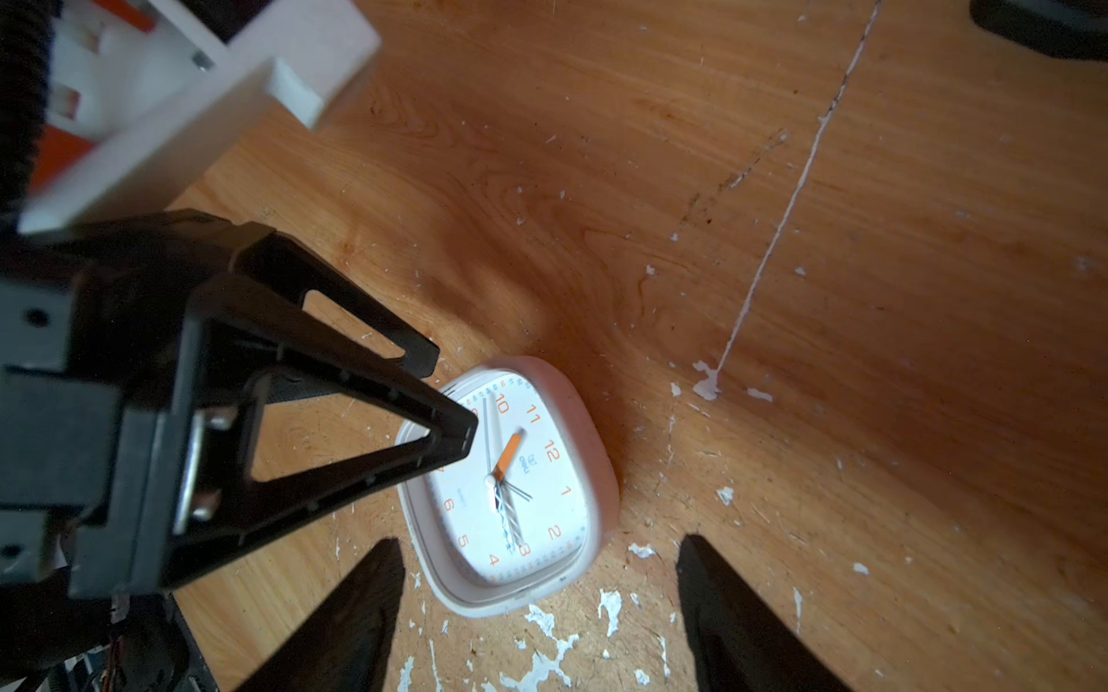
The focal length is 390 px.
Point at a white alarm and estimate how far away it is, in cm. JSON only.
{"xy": [513, 515], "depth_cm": 19.6}
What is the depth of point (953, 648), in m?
0.138
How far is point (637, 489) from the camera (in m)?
0.184
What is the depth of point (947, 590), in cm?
14.0
